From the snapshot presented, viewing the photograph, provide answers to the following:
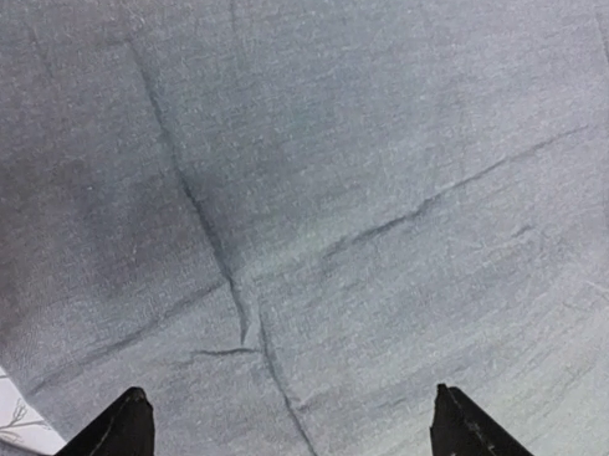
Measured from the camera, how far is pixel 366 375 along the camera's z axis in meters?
0.186

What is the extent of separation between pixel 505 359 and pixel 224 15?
0.222 m

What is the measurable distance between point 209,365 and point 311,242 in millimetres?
65

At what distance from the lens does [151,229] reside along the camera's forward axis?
0.150 m

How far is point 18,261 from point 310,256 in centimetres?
11.6

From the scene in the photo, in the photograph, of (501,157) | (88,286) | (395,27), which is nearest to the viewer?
(88,286)

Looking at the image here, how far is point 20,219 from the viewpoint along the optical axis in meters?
0.134

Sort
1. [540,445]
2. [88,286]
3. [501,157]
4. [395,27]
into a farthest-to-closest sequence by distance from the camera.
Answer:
[540,445], [501,157], [395,27], [88,286]

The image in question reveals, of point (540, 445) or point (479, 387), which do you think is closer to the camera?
point (479, 387)

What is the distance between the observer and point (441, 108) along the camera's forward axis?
0.180 meters

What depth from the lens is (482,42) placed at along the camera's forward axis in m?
0.183

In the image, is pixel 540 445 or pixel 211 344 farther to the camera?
pixel 540 445

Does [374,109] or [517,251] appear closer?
[374,109]

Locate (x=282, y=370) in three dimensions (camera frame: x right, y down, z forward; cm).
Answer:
(-0.9, 6.1, 17.4)

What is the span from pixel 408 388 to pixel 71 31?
215mm

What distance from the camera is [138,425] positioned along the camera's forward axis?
0.085 metres

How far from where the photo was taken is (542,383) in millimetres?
228

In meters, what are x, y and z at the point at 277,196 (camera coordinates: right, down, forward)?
(-0.010, -0.012, 0.163)

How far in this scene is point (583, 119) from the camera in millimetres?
214

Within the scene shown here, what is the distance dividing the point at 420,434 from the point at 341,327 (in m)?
0.085

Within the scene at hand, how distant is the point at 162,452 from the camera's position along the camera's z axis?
16.2 cm

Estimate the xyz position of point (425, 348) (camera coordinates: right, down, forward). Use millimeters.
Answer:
(58, 59, 194)

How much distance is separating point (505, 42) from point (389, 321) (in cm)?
15.1
